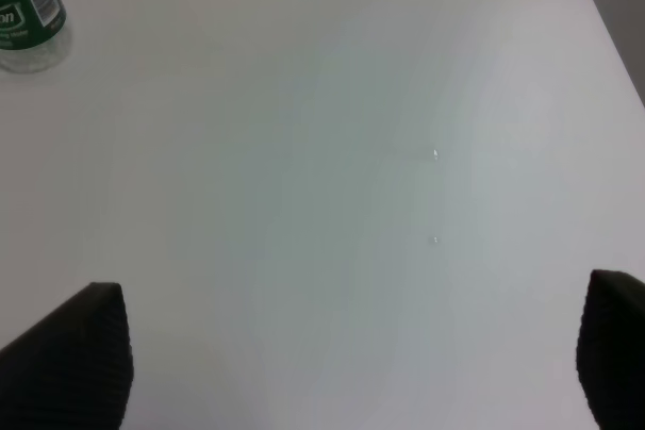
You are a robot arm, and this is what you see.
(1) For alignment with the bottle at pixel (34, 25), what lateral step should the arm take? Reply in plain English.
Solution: The lateral move that lines the hand up with the bottle at pixel (34, 25) is 20.6 cm to the left.
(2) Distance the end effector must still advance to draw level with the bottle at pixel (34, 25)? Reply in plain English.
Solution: Moving straight along its axis, the tool tip reaches the level of the bottle at pixel (34, 25) after 34.1 cm.
